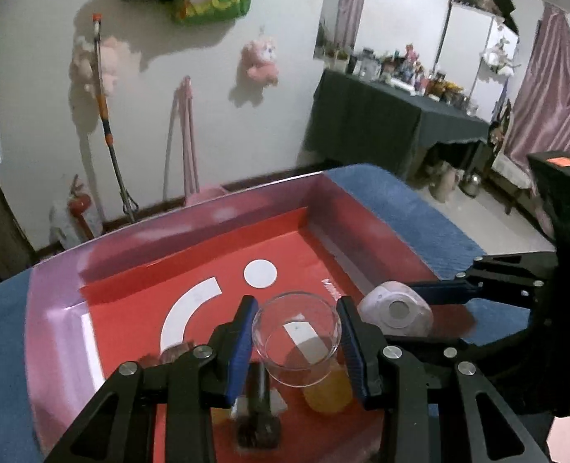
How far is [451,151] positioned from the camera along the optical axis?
1.722m

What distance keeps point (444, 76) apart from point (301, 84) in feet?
3.149

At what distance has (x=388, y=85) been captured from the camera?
46.40 inches

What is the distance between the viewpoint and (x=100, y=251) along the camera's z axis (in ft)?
0.580

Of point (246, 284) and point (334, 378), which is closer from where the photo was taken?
point (334, 378)

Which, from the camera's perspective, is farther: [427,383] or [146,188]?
[146,188]

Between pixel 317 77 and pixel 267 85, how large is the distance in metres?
0.323

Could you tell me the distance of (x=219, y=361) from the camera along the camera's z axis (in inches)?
2.95

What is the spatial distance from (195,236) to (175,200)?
1.232 m

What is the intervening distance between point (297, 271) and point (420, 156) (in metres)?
1.930

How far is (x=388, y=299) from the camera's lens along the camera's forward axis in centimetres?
15.2

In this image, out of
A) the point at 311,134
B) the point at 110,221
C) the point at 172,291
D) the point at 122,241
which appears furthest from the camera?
the point at 311,134

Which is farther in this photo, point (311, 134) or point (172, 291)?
point (311, 134)

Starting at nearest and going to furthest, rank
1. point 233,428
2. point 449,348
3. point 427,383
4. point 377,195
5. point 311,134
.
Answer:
1. point 427,383
2. point 449,348
3. point 233,428
4. point 377,195
5. point 311,134

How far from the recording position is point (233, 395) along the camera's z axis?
0.223 ft

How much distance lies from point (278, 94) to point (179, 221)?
4.123 feet

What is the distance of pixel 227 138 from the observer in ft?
4.128

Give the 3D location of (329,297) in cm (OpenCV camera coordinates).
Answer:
(4.2, 6.3, 23.4)

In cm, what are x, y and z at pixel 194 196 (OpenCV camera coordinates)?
(-49.6, -19.4, 132.4)

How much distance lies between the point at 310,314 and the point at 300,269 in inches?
4.96

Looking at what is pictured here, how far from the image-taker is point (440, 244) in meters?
0.312

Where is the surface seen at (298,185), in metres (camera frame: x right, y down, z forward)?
(0.014, -0.048, 0.263)

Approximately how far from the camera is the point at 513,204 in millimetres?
1899
